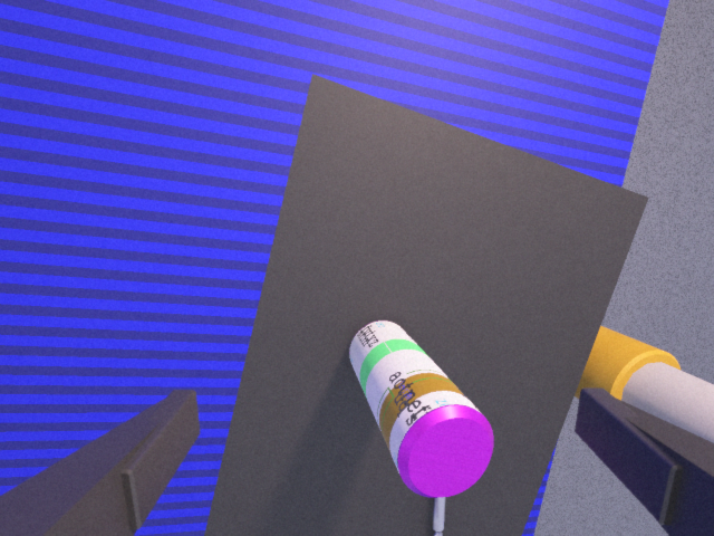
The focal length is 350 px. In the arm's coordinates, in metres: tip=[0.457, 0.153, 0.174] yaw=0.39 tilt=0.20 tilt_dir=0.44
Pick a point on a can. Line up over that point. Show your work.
Can: pixel (421, 413)
Going straight down, the gripper lands at: (316, 270)
Gap right in the picture ≈ 0.039 m
Gap up in the picture ≈ -0.048 m
Picture right, in the arm's axes = (cos(yaw), sin(yaw)) = (cos(0.39), sin(0.39)) = (0.925, 0.380)
Picture up, in the arm's axes = (-sin(yaw), cos(yaw)) = (-0.380, 0.925)
Move = gap right * picture right + gap up * picture up = 0.039 * (0.925, 0.380) + (-0.048) * (-0.380, 0.925) = (0.054, -0.030) m
New position = tip + move = (0.457, 0.153) + (0.054, -0.030) = (0.511, 0.123) m
Distance to move = sqrt(0.054^2 + (-0.030)^2) = 0.062 m
Lined up to begin with (within 0.02 m)? 0.062 >= 0.02, so no
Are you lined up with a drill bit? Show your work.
Drill bit: pixel (438, 515)
Going straight down, the gripper lands at: (316, 270)
Gap right in the picture ≈ 0.111 m
Gap up in the picture ≈ -0.243 m
Picture right, in the arm's axes = (cos(yaw), sin(yaw)) = (cos(0.39), sin(0.39)) = (0.925, 0.380)
Picture up, in the arm's axes = (-sin(yaw), cos(yaw)) = (-0.380, 0.925)
Move = gap right * picture right + gap up * picture up = 0.111 * (0.925, 0.380) + (-0.243) * (-0.380, 0.925) = (0.195, -0.183) m
New position = tip + move = (0.457, 0.153) + (0.195, -0.183) = (0.652, -0.030) m
Distance to move = sqrt(0.195^2 + (-0.183)^2) = 0.267 m
Lined up (within 0.02 m)? 0.267 >= 0.02, so no
